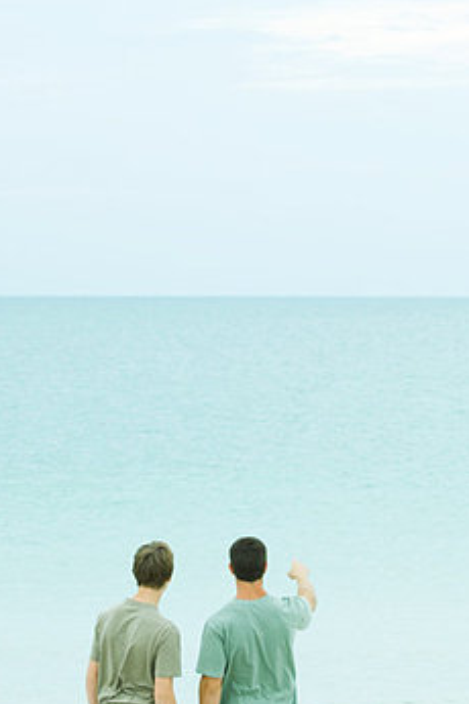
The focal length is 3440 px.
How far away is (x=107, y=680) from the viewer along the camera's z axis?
12032 millimetres

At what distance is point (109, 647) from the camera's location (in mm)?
11902

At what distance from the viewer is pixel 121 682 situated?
12.0 m

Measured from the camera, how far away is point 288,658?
1215cm

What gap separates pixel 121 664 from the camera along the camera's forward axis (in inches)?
468

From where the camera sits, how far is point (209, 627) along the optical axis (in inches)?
472
